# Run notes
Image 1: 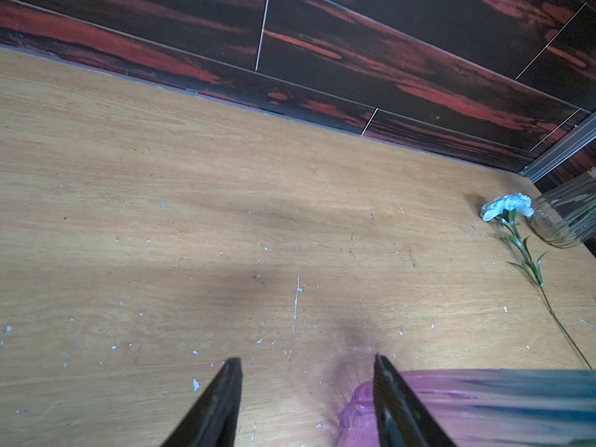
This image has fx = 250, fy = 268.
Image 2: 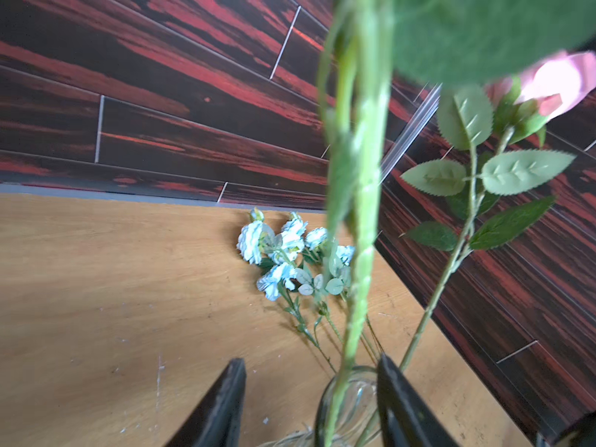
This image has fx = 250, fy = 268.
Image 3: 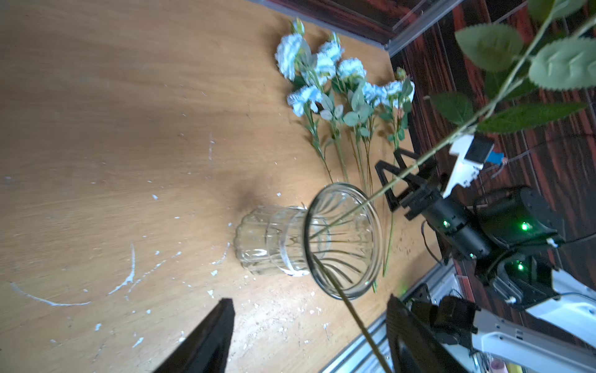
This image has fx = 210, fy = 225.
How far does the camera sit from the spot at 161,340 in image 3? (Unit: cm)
27 centimetres
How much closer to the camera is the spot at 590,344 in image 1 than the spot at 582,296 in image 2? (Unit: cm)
16 centimetres
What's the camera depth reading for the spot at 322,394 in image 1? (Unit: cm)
21 centimetres
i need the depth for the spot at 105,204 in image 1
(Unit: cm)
24 centimetres
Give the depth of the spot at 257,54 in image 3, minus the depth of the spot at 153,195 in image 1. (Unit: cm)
17 centimetres
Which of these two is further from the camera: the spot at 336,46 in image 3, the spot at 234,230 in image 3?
the spot at 336,46 in image 3
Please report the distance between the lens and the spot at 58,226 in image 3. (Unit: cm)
23 centimetres
